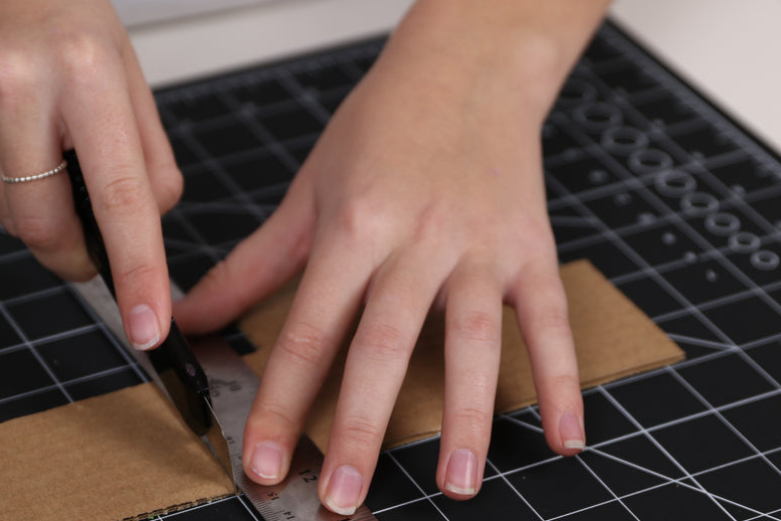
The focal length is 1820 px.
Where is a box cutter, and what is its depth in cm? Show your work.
Position in the image: (175, 343)
Edge pixels: (63, 153), (208, 429)
Size in the image = √((208 - 63)² + (429 - 153)²) = 312 px
Real size ≈ 9.5 cm
Depth = focal length · real size / size in the image = 1820 · 9.5 / 312 = 55.4 cm
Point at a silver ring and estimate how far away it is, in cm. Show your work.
Position in the image: (37, 176)
Edge pixels: (2, 181), (65, 167)
Size in the image = √((65 - 2)² + (181 - 167)²) = 65 px
Real size ≈ 2.0 cm
Depth = focal length · real size / size in the image = 1820 · 2.0 / 65 = 56.0 cm
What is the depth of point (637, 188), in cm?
69.1
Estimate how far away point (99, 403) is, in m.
0.58
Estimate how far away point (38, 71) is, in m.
0.54
